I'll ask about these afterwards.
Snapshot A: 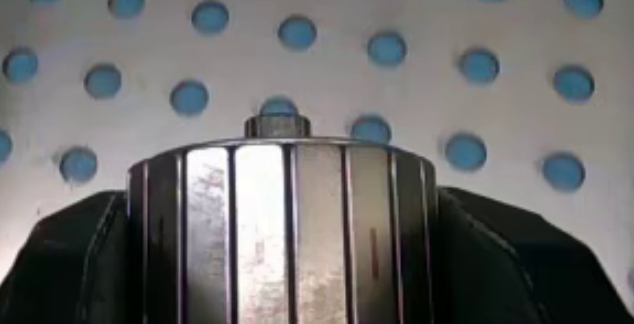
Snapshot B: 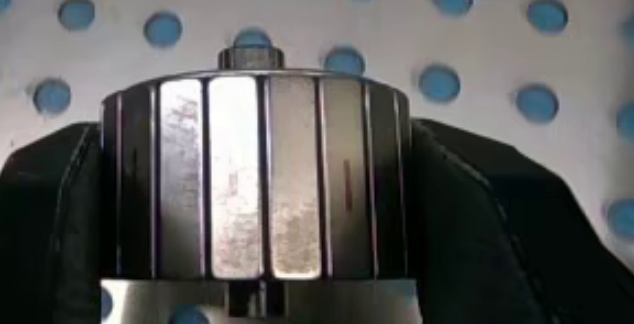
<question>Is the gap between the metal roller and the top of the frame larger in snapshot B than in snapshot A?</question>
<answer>no</answer>
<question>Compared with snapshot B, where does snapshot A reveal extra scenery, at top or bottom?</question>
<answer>top</answer>
